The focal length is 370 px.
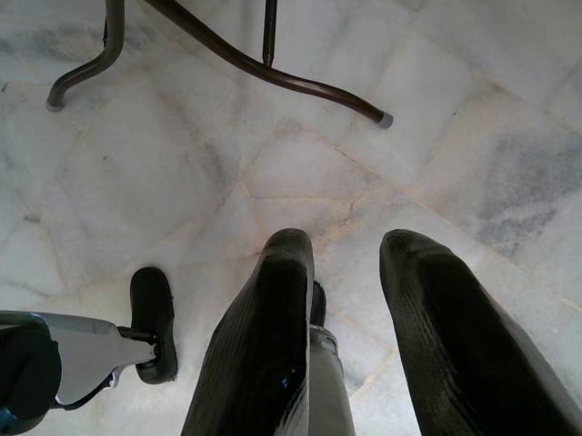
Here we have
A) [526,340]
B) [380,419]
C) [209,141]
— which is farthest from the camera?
[209,141]

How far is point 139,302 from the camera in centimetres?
61.2

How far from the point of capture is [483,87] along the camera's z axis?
0.652 m

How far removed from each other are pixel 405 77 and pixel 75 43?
0.644 metres

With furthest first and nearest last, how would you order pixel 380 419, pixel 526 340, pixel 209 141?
pixel 209 141 > pixel 380 419 > pixel 526 340

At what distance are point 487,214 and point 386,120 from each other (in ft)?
0.778

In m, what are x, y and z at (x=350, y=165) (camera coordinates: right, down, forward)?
(0.100, -0.087, 0.649)

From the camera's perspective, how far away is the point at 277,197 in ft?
2.138

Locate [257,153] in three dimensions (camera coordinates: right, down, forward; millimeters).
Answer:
(-65, -111, 663)

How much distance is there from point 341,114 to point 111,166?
1.435 ft

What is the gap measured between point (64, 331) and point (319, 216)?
409mm

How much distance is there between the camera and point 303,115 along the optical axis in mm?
665

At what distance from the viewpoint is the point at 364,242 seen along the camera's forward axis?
63.3cm

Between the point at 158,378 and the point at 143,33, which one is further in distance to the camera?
the point at 143,33

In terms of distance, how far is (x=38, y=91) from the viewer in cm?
71.5

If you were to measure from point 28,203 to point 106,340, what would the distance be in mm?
416

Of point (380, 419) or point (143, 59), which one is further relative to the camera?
point (143, 59)

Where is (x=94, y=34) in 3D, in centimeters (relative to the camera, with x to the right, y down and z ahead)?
(-39.7, -36.0, 71.9)

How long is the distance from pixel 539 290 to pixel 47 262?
86.6 centimetres

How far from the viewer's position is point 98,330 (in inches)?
16.55

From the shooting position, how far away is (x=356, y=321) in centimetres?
61.8

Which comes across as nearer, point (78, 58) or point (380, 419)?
point (380, 419)

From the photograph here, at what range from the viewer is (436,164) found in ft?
2.103
